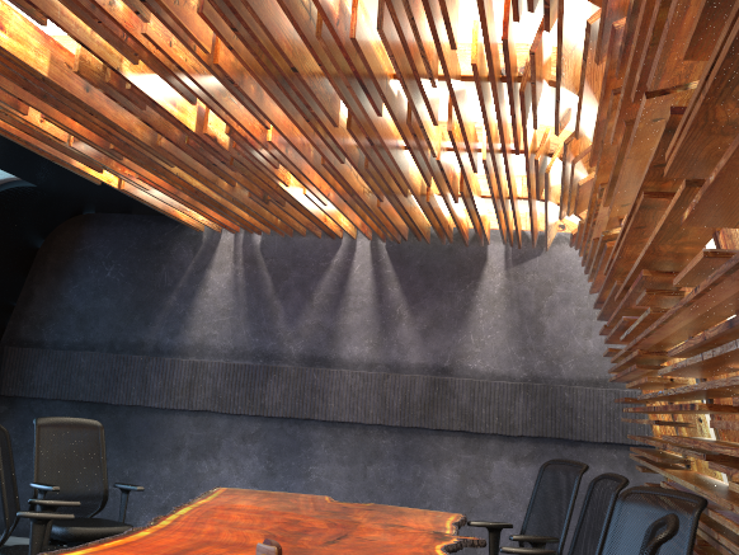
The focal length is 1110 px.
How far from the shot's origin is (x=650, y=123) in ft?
12.8

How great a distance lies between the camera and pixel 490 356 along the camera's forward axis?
10280 mm

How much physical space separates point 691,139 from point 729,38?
2.62ft

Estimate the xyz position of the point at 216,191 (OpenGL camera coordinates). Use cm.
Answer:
(-115, 64, -837)

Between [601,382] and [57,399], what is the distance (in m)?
5.01

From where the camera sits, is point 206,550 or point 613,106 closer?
point 613,106

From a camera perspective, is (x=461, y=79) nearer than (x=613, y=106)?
No

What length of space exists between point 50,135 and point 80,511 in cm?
279

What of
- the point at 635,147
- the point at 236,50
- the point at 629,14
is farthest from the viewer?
the point at 236,50

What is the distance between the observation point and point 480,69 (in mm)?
4996

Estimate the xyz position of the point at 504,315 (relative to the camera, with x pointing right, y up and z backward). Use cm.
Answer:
(122, -33, -1030)

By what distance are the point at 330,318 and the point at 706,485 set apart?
5779mm

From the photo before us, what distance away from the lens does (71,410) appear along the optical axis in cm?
1081

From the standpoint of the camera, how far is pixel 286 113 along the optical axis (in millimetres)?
5789

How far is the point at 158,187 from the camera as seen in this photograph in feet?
27.9

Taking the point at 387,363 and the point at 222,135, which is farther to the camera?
the point at 387,363

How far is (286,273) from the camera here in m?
10.6

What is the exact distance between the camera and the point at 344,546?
564cm

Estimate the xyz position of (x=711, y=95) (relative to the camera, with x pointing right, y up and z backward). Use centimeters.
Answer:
(80, 42, -258)

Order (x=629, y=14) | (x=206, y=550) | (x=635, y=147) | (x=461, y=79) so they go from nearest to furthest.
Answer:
(x=629, y=14) → (x=635, y=147) → (x=206, y=550) → (x=461, y=79)

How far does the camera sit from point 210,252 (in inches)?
424

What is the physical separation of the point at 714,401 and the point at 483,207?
4054 mm

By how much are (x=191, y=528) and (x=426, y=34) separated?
2806 millimetres
